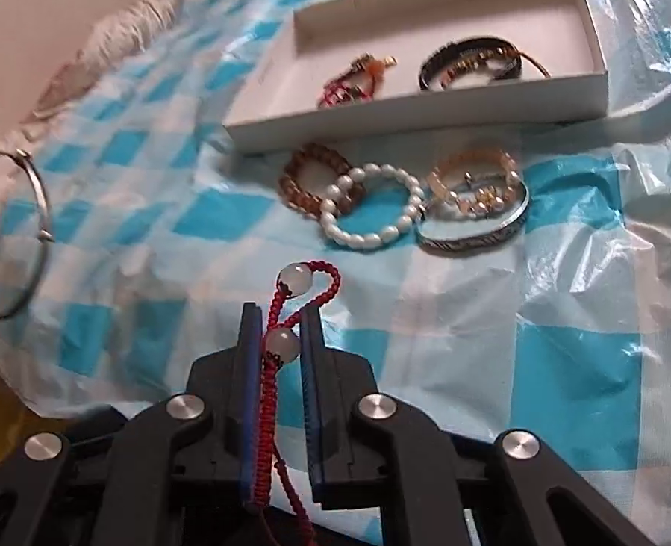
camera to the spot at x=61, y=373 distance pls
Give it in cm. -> 31.1 centimetres
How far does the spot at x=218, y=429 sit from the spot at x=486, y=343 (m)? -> 0.121 metres
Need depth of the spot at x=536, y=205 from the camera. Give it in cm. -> 22.1 centimetres
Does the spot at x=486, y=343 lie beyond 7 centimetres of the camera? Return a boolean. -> true
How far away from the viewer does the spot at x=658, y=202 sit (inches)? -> 6.9 inches
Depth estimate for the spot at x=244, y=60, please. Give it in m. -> 0.485 metres
